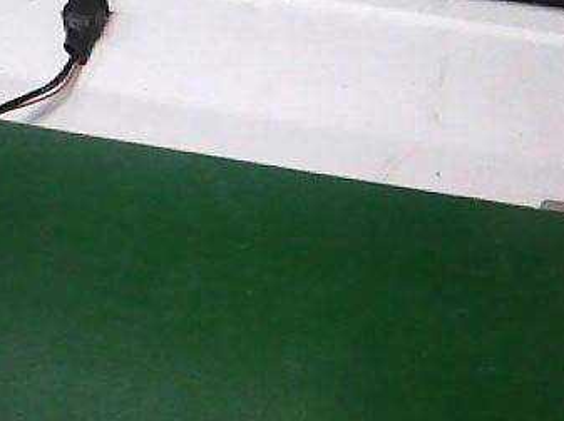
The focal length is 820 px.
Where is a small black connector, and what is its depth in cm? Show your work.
Position in the image: (84, 12)
Edges: (61, 17), (101, 32)
Size in pixels = √((101 − 61)² + (32 − 17)²) = 43 px
Actual size ≈ 2.2 cm
Distance from the camera = focal length × actual size ÷ size in pixels = 820 × 2.2 ÷ 43 = 42.0 cm
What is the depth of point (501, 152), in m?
0.408
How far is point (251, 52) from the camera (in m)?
0.442
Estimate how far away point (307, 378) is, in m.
0.291
